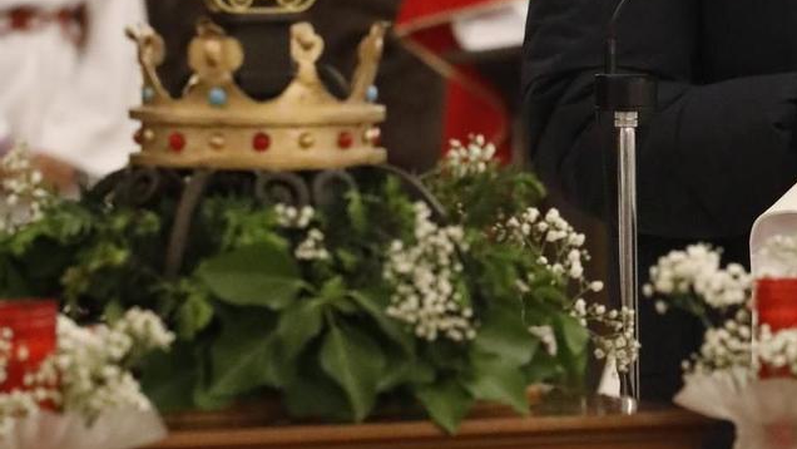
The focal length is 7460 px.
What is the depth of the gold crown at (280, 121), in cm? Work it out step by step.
Opposite edges: (139, 108), (383, 108)
Actual size ≈ 19.5 cm
Size in the image = 383 − 139 = 244 px
Depth = focal length × actual size / size in the image = 7460 × 19.5 / 244 = 596.2 cm
